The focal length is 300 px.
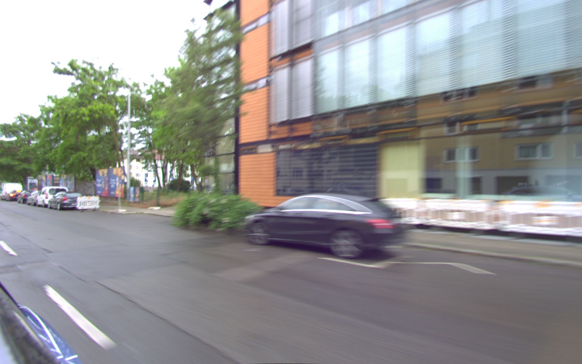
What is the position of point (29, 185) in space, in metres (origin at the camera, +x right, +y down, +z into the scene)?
(-48.01, 0.88, 56.55)

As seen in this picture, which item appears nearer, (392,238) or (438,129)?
(392,238)

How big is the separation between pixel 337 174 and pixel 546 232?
266 inches

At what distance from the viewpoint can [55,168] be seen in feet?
106

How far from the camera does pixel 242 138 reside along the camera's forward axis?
16569 mm

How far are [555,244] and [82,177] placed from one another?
1877 inches

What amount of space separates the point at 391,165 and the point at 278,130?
600 centimetres

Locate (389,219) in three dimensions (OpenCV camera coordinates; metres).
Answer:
(2.16, 0.79, 6.32)

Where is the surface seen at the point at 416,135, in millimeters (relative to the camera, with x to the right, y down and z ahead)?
(4484, -1535, 10427)

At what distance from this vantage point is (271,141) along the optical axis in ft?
49.2

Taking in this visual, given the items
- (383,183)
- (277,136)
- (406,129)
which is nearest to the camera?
(406,129)

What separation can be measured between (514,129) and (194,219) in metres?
10.8

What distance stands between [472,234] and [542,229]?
1.63 m

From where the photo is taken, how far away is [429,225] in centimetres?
998

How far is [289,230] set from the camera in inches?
292

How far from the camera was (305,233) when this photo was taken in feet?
23.7

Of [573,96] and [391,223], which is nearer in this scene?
[391,223]

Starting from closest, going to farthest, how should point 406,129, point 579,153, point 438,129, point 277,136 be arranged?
point 579,153
point 438,129
point 406,129
point 277,136

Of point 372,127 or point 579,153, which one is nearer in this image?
point 579,153

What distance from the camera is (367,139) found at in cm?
1165

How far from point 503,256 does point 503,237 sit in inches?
20.6

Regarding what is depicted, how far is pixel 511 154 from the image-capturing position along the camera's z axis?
46.9 ft

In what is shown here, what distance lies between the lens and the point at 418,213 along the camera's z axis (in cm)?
1011
